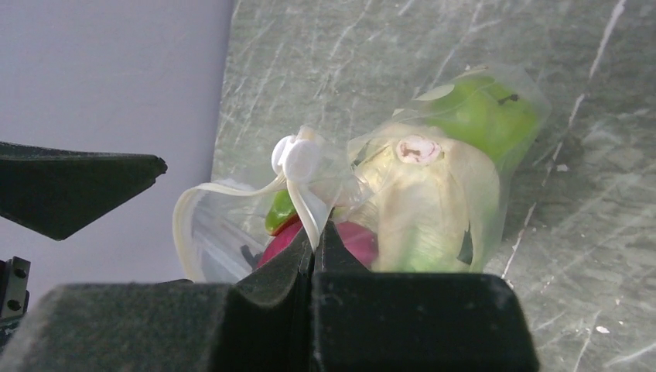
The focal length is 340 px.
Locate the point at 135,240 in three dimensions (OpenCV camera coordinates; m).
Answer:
(-0.354, 0.100, 0.595)

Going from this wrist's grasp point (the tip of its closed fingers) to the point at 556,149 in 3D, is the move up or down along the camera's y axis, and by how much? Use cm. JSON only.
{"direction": "up", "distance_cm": 4.9}

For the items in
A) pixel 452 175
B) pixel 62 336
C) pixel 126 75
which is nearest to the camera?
pixel 62 336

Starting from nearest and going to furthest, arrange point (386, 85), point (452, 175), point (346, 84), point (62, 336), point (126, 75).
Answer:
1. point (62, 336)
2. point (452, 175)
3. point (386, 85)
4. point (346, 84)
5. point (126, 75)

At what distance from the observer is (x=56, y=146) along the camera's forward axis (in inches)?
17.78

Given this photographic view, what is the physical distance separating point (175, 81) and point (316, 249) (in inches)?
21.15

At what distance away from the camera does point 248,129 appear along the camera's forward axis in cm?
54.8

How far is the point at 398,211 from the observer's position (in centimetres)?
17.8

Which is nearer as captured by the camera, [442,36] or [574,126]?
[574,126]

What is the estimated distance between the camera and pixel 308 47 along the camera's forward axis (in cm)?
45.5

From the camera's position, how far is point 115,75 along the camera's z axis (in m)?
0.475

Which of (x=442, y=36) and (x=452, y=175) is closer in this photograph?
(x=452, y=175)

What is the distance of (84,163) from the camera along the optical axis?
17.5 centimetres

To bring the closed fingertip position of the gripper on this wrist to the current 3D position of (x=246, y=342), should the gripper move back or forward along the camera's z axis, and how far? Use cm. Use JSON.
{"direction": "back", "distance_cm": 10.9}

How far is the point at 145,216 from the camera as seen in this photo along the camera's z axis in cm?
59.3

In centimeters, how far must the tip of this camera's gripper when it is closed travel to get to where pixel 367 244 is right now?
4.2

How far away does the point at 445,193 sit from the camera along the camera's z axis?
0.566ft

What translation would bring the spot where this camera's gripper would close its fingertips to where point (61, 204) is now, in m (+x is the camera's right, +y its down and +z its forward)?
(-0.143, -0.008, 0.032)

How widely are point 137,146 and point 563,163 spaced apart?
0.571 metres

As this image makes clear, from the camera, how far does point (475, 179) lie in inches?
6.89

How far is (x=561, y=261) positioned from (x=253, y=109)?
0.451m

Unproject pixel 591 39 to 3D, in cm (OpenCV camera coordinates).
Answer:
(21.1, -11.9, 27.2)

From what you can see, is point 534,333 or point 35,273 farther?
point 35,273

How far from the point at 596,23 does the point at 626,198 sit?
0.143 meters

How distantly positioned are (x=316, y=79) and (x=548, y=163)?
0.291 metres

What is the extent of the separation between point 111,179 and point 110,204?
1.8 centimetres

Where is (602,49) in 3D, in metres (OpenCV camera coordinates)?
(0.217, -0.109, 0.268)
